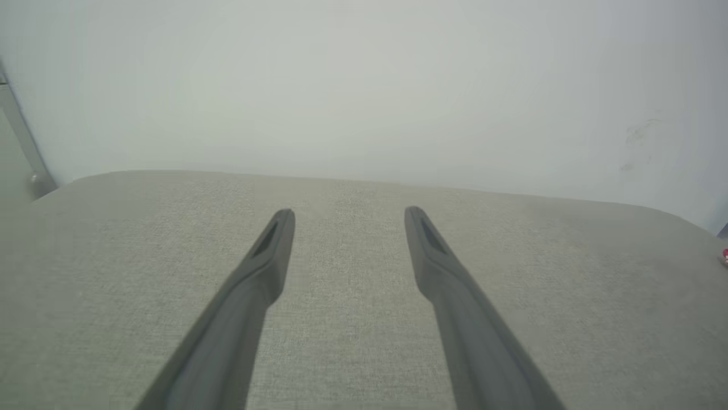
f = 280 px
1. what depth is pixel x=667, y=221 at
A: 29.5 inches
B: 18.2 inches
B
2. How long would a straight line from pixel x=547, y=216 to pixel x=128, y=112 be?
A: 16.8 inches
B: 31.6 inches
B
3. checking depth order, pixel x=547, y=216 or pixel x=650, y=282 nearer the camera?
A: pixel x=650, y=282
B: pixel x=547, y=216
A
